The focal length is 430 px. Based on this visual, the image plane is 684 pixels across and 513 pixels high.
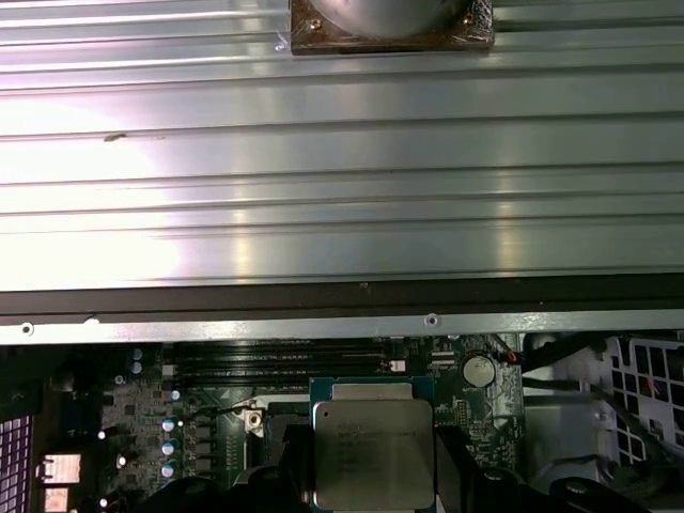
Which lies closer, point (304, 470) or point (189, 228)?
point (304, 470)

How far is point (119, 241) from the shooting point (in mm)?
326

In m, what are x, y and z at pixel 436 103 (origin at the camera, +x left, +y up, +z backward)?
(-0.074, 0.123, -0.325)

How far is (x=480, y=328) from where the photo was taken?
14.2cm

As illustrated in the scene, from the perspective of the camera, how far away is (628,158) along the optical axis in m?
0.314

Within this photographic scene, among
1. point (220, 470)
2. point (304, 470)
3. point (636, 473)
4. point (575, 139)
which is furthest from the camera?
point (575, 139)

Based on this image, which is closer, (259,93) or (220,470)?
(220,470)

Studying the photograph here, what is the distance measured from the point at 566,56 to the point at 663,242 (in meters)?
0.160

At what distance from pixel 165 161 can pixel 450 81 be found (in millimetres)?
231

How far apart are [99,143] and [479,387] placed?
0.339 meters

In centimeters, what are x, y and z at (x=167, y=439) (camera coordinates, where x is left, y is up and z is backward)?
(11.7, -11.9, -28.3)

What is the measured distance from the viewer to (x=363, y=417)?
15.1cm

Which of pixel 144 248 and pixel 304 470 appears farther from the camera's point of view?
pixel 144 248

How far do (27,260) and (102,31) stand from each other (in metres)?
0.197

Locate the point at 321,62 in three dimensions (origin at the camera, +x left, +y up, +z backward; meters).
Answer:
(0.015, 0.158, -0.333)

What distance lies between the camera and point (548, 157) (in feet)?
1.040

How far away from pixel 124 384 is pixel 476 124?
316mm

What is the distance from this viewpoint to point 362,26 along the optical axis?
0.324 metres

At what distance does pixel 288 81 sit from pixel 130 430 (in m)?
0.279

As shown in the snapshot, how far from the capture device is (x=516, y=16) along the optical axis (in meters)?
0.335

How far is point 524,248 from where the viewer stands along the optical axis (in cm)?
31.1

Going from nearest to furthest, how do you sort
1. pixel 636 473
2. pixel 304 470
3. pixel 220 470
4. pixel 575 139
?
pixel 304 470 → pixel 636 473 → pixel 220 470 → pixel 575 139

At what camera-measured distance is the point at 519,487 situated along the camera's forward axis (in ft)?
0.336
